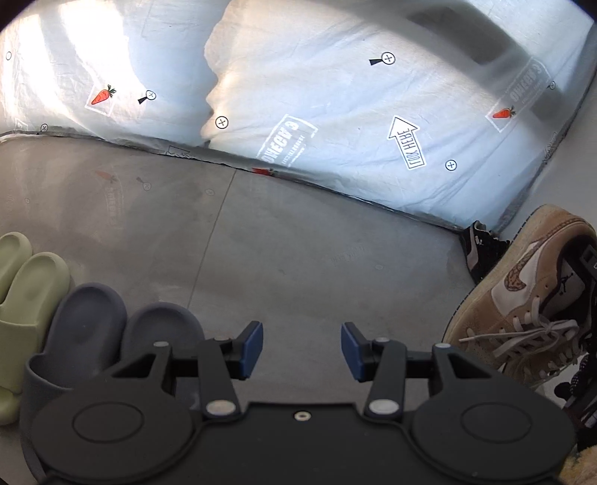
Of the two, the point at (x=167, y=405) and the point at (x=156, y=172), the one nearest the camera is the point at (x=167, y=405).
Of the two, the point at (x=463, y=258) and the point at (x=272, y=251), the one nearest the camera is the point at (x=272, y=251).
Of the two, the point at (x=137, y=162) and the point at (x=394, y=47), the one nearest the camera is the point at (x=394, y=47).
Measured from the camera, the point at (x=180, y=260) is 37 cm away.
